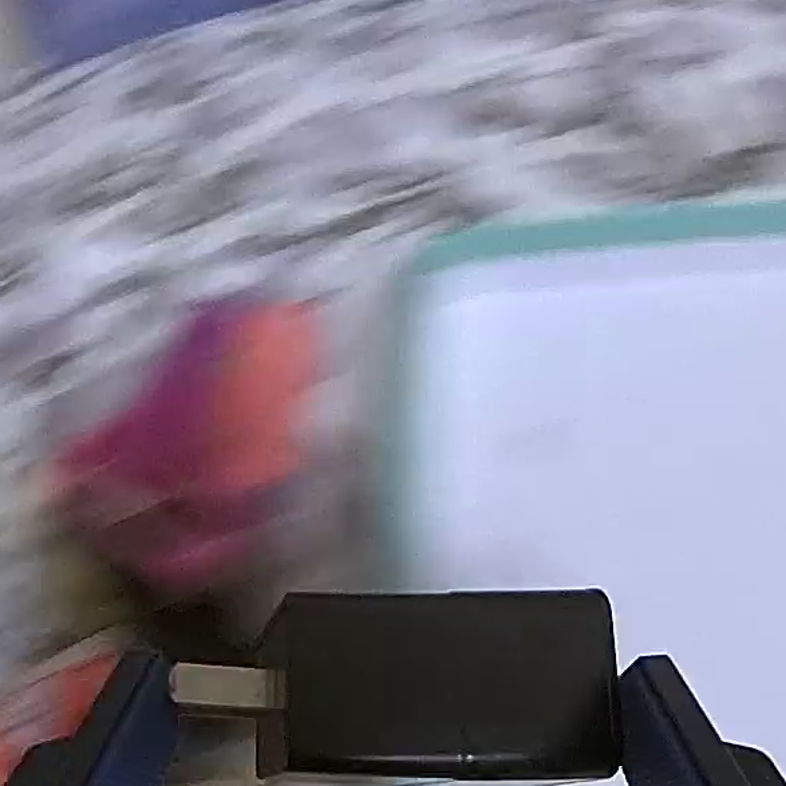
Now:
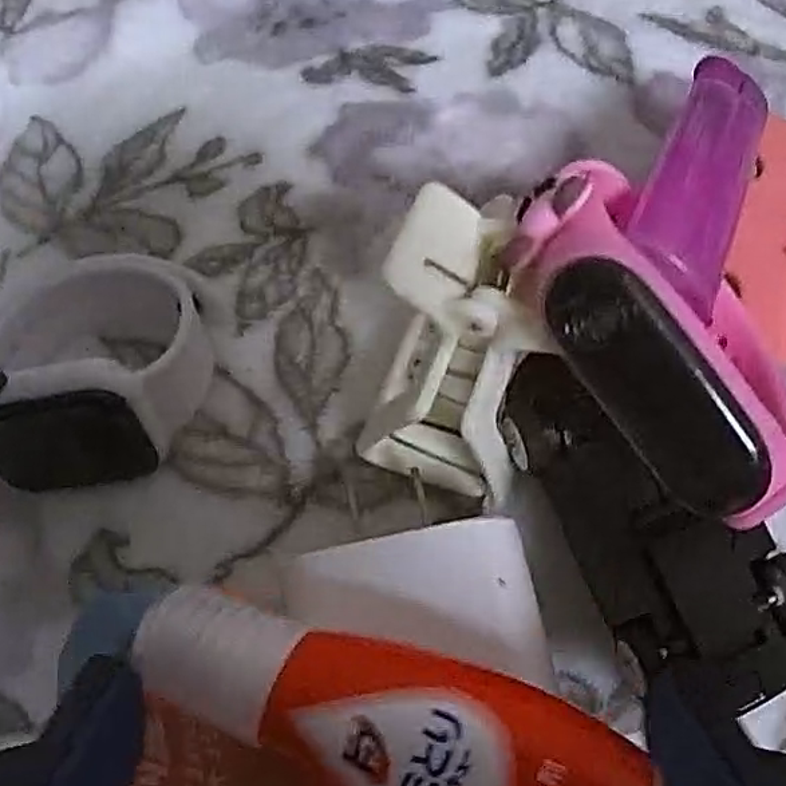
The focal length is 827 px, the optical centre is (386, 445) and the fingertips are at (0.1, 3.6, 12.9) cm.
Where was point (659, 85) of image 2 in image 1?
[222, 307]
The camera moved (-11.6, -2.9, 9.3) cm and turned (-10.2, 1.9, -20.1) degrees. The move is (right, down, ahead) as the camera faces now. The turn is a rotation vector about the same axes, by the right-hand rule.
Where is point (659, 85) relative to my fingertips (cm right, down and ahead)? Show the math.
Same point in image 1: (222, 307)
Lens distortion: too large to triangulate
Estimated depth ≈ 20.1 cm
Right of the camera ≈ 7.4 cm
Down from the camera ≈ -9.8 cm
Offset = (right, down, depth) - fingertips = (7.4, -9.8, 20.1) - (0.1, 3.6, 12.9) = (7.3, -13.4, 7.2) cm
Would closing now pinch that exact spot? no
